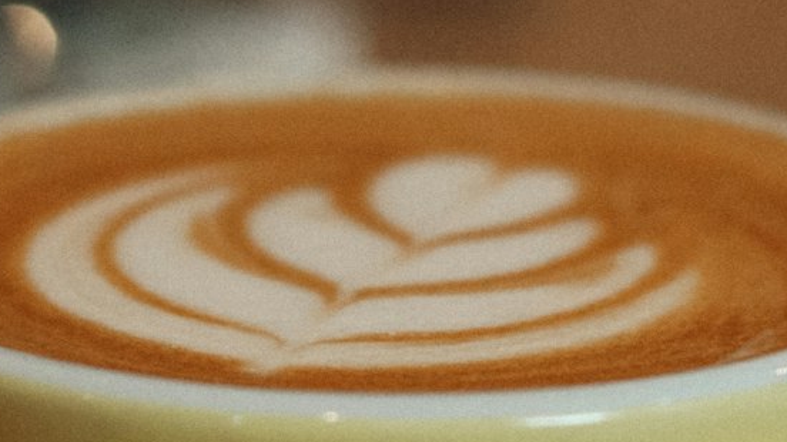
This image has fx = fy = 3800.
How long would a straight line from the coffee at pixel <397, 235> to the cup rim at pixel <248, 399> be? About 0.052 m.
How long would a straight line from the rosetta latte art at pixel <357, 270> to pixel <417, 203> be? About 0.019 m.
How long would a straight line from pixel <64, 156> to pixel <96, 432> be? About 0.070 m.
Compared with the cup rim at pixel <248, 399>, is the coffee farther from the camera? Yes.
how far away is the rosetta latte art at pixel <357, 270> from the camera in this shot About 0.321 m.
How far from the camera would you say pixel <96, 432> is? About 0.284 m.
